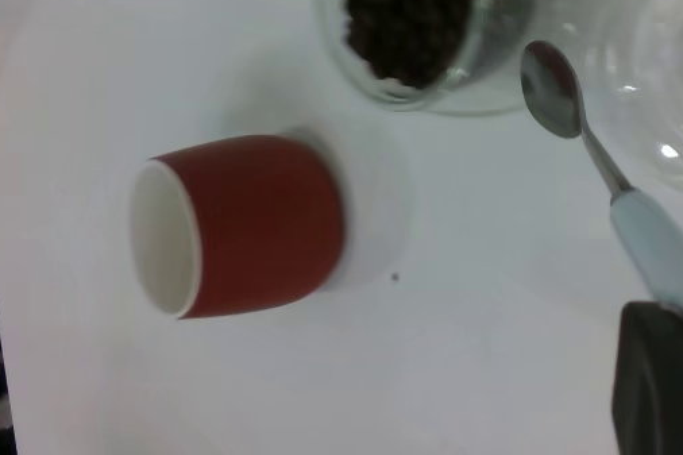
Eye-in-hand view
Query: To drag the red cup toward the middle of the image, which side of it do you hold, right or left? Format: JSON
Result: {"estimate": "right"}
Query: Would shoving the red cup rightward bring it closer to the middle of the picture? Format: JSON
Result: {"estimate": "yes"}
